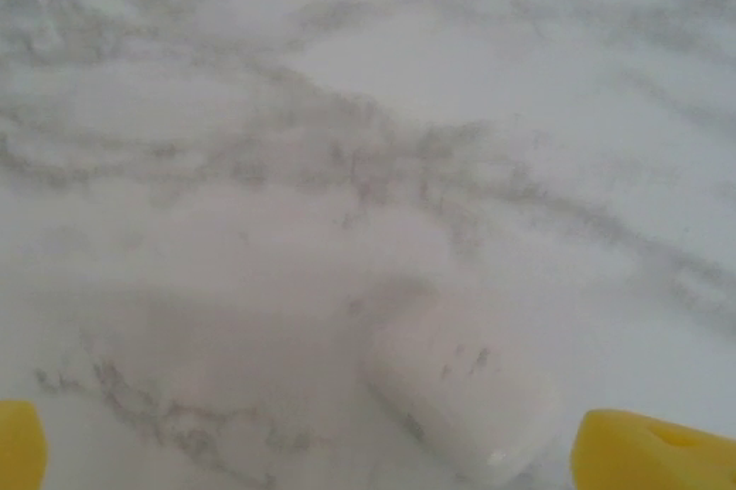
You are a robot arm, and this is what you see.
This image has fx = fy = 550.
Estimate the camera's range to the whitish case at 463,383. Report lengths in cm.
18.7 cm.
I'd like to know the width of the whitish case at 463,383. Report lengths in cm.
6.3 cm.
